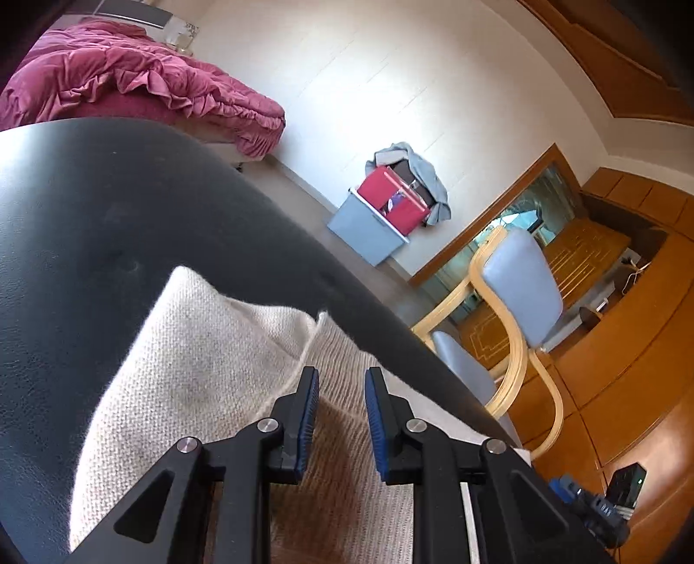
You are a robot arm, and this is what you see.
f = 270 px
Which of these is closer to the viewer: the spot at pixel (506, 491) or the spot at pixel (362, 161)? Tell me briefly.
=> It's the spot at pixel (506, 491).
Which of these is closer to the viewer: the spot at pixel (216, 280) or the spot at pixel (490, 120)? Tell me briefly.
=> It's the spot at pixel (216, 280).
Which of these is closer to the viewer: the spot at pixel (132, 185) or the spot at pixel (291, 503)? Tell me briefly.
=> It's the spot at pixel (291, 503).
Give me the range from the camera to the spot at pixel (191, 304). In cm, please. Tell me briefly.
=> Somewhere near 11.5 cm.
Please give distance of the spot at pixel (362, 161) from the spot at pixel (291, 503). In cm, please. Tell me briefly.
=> About 237.7 cm apart.
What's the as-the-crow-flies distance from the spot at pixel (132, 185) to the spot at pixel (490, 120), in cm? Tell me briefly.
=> Close to 259.5 cm.
